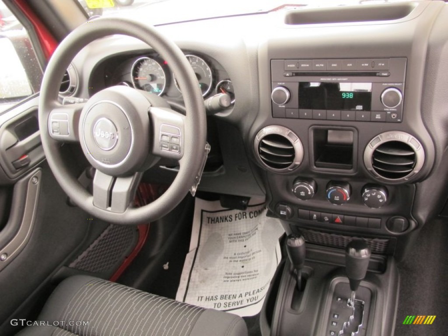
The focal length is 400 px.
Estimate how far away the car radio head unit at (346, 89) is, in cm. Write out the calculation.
Edge pixels: (271, 89), (404, 89)
Physical span ≈ 26.5 cm
Span in pixels = 404 − 271 = 133 px
Distance from the camera = focal length × physical span / span in pixels = 400 × 26.5 / 133 = 79.7 cm
